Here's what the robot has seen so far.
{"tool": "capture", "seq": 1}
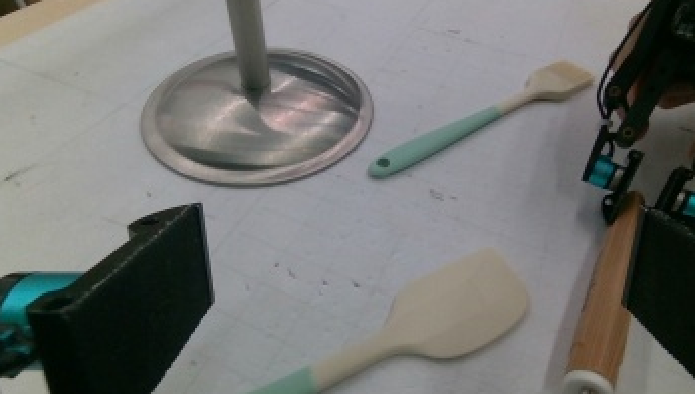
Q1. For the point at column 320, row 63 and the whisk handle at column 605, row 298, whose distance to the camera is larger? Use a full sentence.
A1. Looking at the point at column 320, row 63 and the whisk handle at column 605, row 298, the one further back is the point at column 320, row 63.

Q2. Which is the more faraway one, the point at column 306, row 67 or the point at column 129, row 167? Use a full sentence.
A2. Of the pair the point at column 306, row 67 and the point at column 129, row 167, the one farther out is the point at column 306, row 67.

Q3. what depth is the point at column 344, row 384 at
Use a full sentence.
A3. The point at column 344, row 384 has a depth from the camera of 173 mm.

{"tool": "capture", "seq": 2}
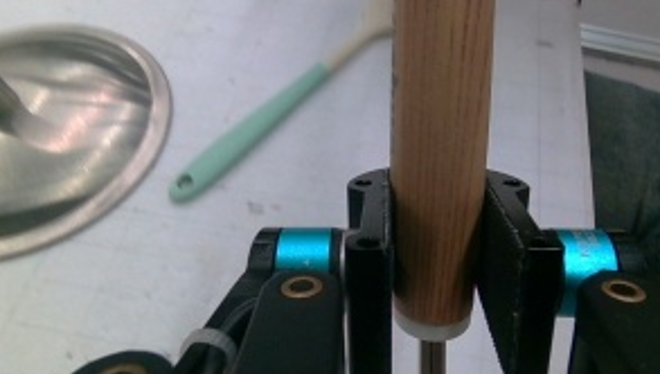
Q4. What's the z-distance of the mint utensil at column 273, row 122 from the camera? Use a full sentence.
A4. From the viewpoint of this photo, the mint utensil at column 273, row 122 is 263 mm away.

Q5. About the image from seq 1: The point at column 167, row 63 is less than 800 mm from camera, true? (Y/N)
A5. Y

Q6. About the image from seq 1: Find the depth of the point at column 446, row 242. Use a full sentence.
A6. The camera's distance to the point at column 446, row 242 comes out to 222 mm.

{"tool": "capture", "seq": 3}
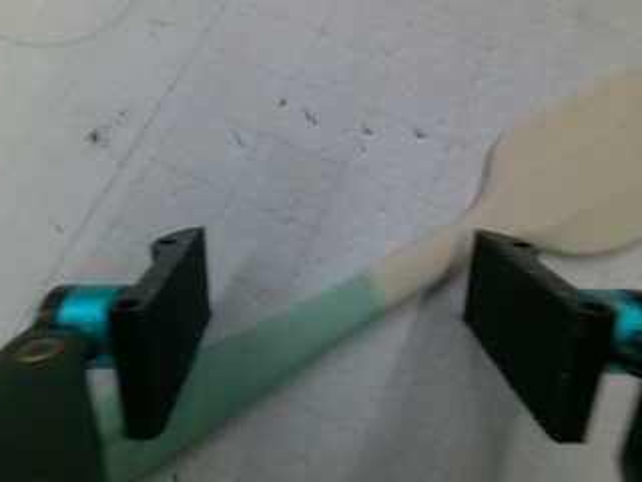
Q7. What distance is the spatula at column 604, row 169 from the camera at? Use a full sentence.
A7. The spatula at column 604, row 169 has a depth from the camera of 122 mm.

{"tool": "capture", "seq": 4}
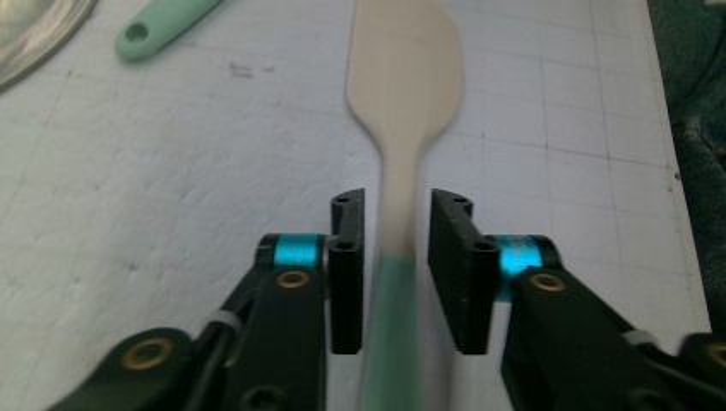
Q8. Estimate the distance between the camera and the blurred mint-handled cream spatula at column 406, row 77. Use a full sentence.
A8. The distance from the camera to the blurred mint-handled cream spatula at column 406, row 77 is 124 mm.

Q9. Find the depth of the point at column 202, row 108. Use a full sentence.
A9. Looking through the camera, the point at column 202, row 108 is about 125 mm away.

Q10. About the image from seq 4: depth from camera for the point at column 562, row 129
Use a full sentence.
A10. The point at column 562, row 129 appears at a camera distance of 137 mm.

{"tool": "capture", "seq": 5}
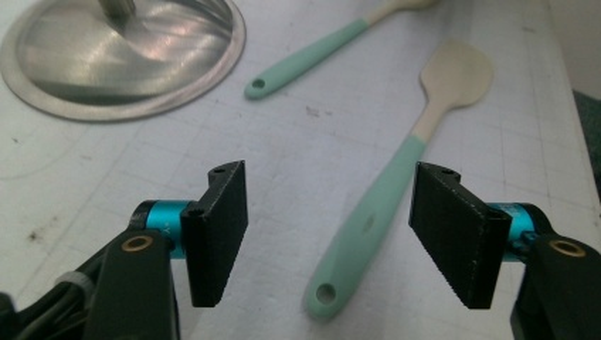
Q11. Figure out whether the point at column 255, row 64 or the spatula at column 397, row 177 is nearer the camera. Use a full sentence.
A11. Between the spatula at column 397, row 177 and the point at column 255, row 64, the one closer to the camera is the spatula at column 397, row 177.

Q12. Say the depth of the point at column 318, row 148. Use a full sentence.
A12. Seen from the camera, the point at column 318, row 148 lies at a depth of 169 mm.

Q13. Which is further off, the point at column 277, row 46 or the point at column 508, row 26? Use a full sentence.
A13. When the point at column 277, row 46 and the point at column 508, row 26 are compared by camera distance, the farther is the point at column 508, row 26.

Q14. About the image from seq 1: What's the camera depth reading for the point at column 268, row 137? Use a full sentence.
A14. From the lens, the point at column 268, row 137 is about 269 mm away.

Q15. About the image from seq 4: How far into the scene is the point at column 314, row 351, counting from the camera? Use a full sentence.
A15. The camera sees the point at column 314, row 351 at a depth of 50 mm.

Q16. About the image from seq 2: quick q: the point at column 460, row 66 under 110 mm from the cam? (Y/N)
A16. Y

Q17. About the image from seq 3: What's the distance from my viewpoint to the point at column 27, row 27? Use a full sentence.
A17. The camera depth at the point at column 27, row 27 is 126 mm.

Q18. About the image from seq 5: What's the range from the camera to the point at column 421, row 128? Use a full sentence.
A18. The depth of the point at column 421, row 128 is 182 mm.

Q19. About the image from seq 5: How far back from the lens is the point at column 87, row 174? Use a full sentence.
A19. Seen from the camera, the point at column 87, row 174 lies at a depth of 150 mm.

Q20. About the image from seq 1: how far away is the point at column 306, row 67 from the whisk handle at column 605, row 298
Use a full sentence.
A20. The direct distance between the whisk handle at column 605, row 298 and the point at column 306, row 67 works out to 247 mm.

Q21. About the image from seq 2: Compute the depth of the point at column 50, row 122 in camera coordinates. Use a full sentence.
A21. The point at column 50, row 122 is at a depth of 267 mm.

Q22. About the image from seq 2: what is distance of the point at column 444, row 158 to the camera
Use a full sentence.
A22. The range from the camera to the point at column 444, row 158 is 85 mm.

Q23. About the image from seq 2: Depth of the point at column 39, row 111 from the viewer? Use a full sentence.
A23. From the lens, the point at column 39, row 111 is about 269 mm away.

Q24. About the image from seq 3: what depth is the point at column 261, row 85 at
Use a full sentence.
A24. The depth of the point at column 261, row 85 is 124 mm.

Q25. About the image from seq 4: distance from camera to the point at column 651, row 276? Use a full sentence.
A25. Judging by eye, the point at column 651, row 276 is 121 mm from the camera.

